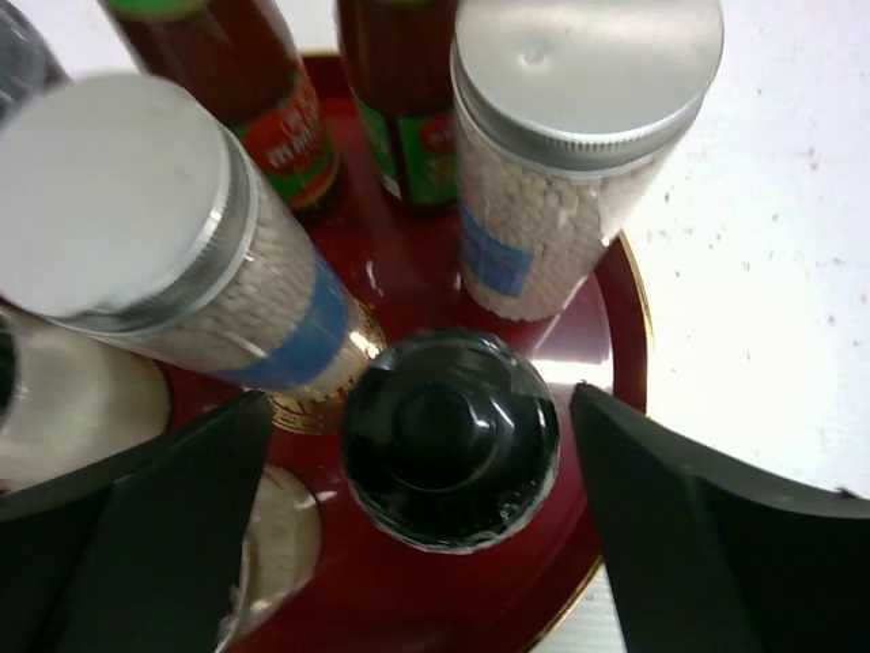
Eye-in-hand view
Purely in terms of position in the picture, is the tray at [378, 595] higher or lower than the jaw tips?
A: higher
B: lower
B
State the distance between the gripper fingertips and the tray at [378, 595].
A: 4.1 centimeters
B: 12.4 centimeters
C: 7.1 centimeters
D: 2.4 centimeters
B
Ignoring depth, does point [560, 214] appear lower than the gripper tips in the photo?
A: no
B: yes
A
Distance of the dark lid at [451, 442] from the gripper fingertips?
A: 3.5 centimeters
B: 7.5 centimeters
A
